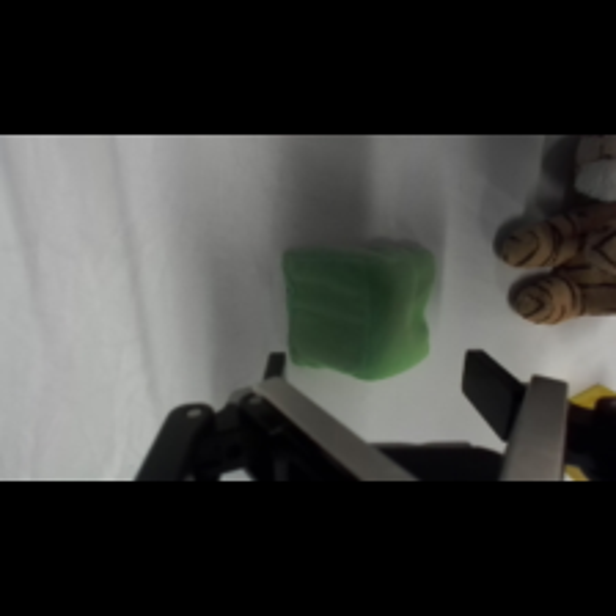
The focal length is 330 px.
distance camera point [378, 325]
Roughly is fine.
7 inches
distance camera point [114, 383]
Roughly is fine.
9 inches
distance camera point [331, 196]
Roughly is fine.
8 inches
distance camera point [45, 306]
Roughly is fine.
9 inches
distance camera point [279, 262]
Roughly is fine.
9 inches
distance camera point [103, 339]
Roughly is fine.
9 inches
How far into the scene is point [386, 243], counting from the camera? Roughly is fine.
9 inches
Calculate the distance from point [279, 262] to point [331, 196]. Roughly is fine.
2 inches
